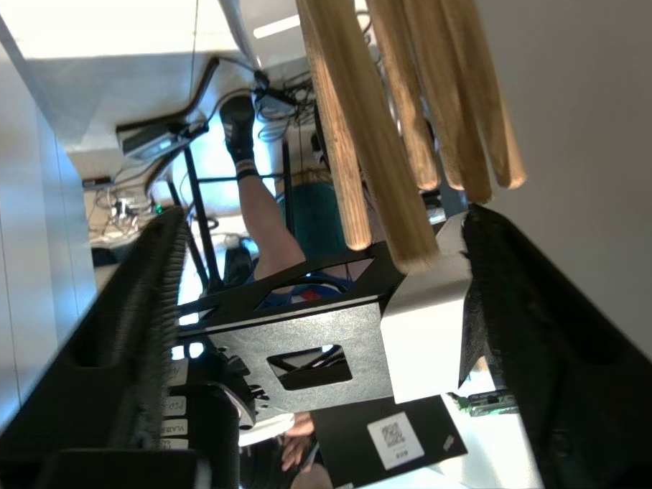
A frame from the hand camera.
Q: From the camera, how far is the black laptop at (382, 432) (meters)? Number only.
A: 0.997
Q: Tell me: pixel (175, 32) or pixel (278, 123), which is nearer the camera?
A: pixel (175, 32)
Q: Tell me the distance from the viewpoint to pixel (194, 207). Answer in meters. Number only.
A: 1.648
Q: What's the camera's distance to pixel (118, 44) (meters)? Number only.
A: 0.979
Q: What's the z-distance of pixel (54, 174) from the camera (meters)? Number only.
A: 1.072
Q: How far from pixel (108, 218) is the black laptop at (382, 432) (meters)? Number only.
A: 1.513
